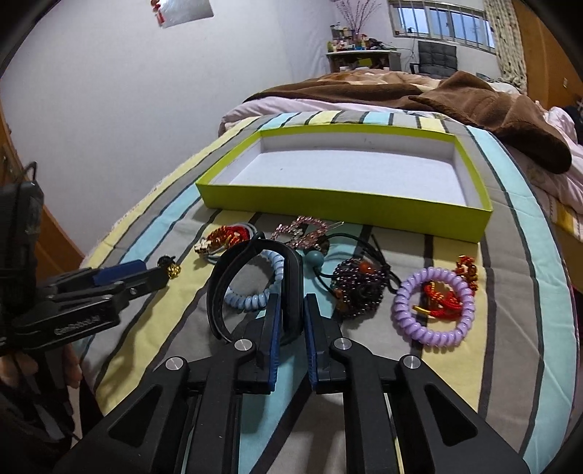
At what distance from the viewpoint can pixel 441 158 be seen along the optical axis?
21.6 cm

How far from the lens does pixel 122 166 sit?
960 mm

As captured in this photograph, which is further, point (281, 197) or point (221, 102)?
point (221, 102)

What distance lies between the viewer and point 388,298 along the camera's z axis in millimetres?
128

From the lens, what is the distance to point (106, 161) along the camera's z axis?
87.2 cm

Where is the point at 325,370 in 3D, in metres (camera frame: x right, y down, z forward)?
(0.012, 0.042, 0.066)

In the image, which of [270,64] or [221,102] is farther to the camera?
[270,64]

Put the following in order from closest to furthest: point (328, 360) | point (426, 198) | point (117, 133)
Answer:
point (328, 360)
point (426, 198)
point (117, 133)

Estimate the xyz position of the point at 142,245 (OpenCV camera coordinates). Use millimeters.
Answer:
(-178, 1, 230)

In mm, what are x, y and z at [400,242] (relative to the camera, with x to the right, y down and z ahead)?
(83, -2, 155)

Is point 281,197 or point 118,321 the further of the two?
point 281,197

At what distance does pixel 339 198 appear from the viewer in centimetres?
16.3

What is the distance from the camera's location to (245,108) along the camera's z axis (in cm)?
69.4

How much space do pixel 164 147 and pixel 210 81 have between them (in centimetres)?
54.2

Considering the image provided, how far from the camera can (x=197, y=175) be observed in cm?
32.6

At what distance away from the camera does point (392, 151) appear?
0.799ft

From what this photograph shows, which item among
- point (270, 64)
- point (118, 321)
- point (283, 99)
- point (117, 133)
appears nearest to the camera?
point (118, 321)

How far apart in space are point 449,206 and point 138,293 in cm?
23.5

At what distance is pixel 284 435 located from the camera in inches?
3.32

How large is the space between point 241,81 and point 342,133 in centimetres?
152.8

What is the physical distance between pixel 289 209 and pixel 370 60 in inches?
104.38

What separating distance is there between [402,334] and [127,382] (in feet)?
0.65

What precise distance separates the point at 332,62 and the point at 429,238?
2.67m
